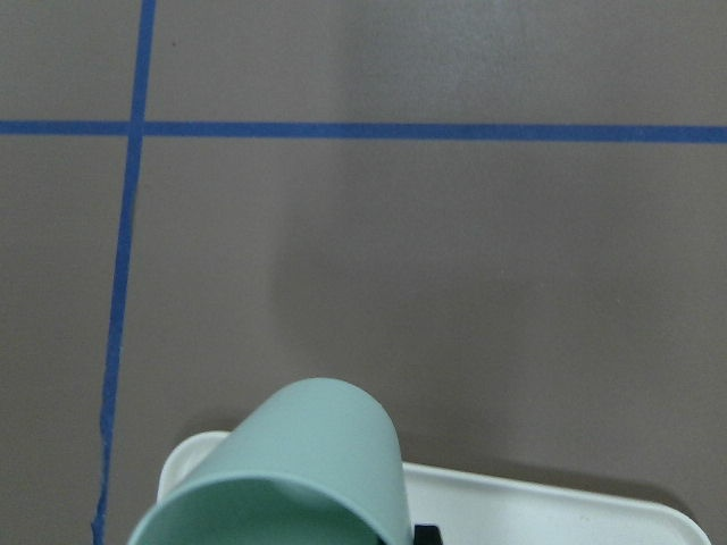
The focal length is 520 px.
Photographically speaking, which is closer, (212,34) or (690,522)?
(690,522)

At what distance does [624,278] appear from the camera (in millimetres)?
293

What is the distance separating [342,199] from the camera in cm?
31.0

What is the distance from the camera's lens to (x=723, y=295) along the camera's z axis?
288 millimetres

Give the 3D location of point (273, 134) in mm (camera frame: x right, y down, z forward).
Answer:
(-54, -82, 316)

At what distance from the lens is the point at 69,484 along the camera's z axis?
32.1 cm

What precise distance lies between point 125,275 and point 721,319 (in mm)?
347

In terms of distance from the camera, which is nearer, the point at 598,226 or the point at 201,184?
the point at 598,226

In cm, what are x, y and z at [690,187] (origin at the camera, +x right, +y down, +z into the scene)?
(18.2, -4.6, 29.1)

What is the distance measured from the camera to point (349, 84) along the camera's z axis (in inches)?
12.28

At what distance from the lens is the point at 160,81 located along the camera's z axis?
32.4 cm

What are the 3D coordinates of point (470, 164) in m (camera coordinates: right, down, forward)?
(0.062, -0.062, 0.304)

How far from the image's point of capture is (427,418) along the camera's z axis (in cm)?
30.1

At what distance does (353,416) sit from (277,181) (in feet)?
0.605

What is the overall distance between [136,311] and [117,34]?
174mm

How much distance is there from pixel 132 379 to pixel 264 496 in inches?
7.14

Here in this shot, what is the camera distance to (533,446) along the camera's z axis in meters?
0.294

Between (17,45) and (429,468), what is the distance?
36.6 cm

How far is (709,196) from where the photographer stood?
0.952 ft

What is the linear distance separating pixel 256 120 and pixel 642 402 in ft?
0.903

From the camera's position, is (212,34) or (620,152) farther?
(212,34)
